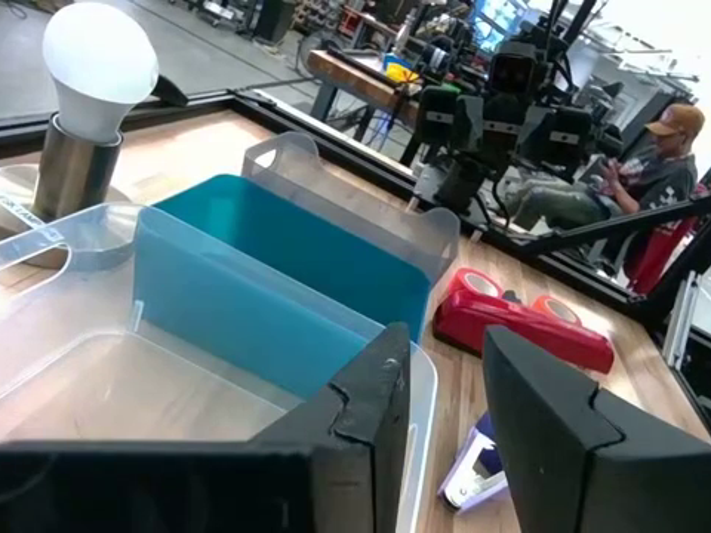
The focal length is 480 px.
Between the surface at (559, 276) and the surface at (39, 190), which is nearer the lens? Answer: The surface at (39, 190).
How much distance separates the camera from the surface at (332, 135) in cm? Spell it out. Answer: Eighty-one centimetres.
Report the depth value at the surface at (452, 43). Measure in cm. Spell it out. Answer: One hundred seventy-eight centimetres.
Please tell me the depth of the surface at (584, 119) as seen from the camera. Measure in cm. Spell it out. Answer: Fifty-one centimetres.
